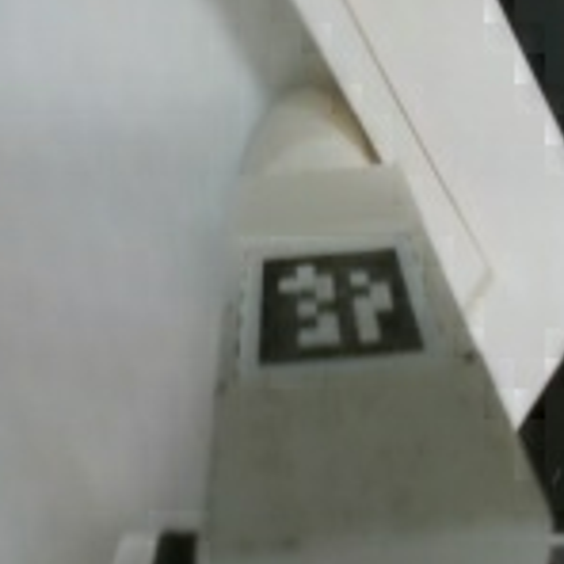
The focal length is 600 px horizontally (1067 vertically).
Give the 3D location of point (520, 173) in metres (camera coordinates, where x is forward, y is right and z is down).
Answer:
(0.122, 0.049, -0.013)

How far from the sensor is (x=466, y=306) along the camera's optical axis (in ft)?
0.42

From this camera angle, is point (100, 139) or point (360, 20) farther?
point (100, 139)

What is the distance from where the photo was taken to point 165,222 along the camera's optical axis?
0.488ft

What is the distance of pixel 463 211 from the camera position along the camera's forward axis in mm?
123

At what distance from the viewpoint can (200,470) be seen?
0.16 m

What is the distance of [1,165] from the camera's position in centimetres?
14.4

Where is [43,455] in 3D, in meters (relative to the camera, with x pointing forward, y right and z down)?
(0.161, -0.062, 0.025)

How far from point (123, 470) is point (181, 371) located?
2.2 centimetres

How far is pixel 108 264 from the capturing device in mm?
150

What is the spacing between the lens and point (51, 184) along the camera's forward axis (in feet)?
0.48

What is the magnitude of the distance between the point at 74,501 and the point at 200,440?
0.04 metres

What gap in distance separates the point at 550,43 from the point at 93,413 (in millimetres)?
127

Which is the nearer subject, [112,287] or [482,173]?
[482,173]

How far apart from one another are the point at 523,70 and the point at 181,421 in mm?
97

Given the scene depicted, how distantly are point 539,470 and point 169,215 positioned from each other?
111mm

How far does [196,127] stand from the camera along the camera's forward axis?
0.14m

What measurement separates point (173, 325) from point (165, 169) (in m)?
0.02

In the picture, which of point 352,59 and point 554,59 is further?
point 554,59

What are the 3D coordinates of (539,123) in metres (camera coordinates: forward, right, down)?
(0.120, 0.052, -0.018)

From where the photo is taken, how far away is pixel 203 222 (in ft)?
0.49
